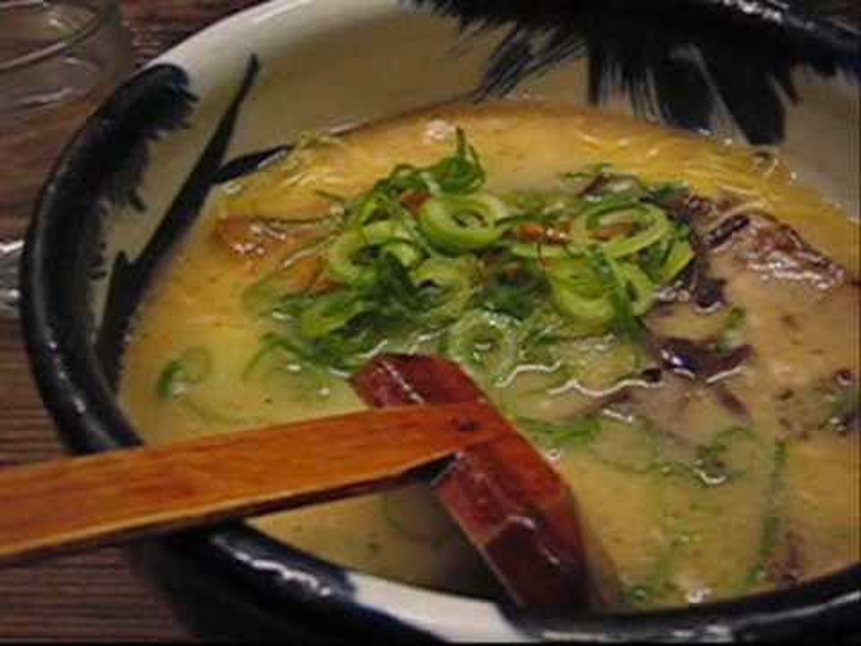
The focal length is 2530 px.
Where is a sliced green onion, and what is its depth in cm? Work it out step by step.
Pixel: (630, 216)
Edges: (571, 232), (671, 226)
Size in the image = √((671 - 571)² + (232 - 226)²) = 100 px
Physical size ≈ 2.2 cm
Depth = focal length × physical size / size in the image = 2530 × 2.2 / 100 = 55.7 cm
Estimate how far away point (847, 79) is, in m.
0.561
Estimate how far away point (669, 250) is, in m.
0.547
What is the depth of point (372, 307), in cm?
53.4
